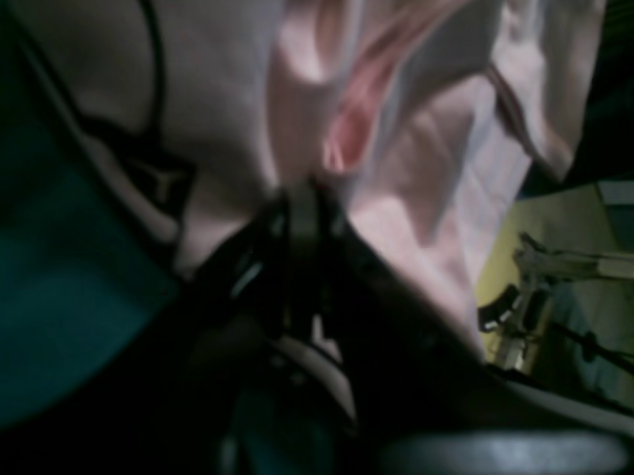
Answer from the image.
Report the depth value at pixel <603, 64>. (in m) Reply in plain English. Pixel <603, 64> sits 0.709 m from the camera.
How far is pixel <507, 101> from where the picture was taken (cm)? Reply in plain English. The estimated depth of pixel <507, 101> from the camera is 22.3 cm.
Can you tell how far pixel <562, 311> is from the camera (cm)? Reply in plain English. Along the camera's viewing axis, pixel <562, 311> is 228.2 cm out.
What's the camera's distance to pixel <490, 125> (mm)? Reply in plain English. Along the camera's viewing axis, pixel <490, 125> is 219 mm out.
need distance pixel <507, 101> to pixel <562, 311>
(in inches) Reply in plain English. The actual distance between pixel <507, 101> and pixel <562, 311> is close to 100.5 in.
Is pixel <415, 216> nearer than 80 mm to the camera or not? No.
